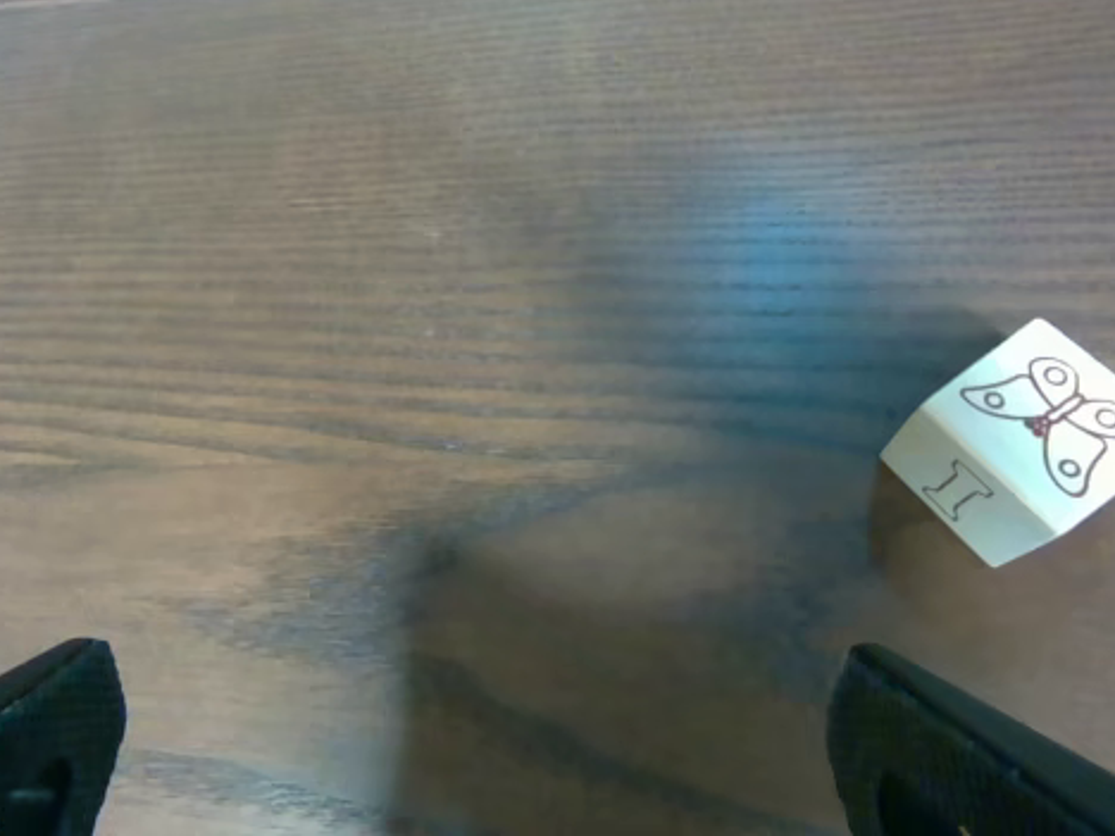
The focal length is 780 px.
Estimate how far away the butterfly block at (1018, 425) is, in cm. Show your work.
True size ≈ 3.1 cm
Edge pixels: (972, 365), (1088, 516)
Size in the image = √((1088 - 972)² + (516 - 365)²) = 190 px
Distance = focal length × true size / size in the image = 780 × 3.1 / 190 = 12.7 cm
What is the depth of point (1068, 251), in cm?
17.5
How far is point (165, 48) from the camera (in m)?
0.266
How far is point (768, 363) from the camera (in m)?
0.179
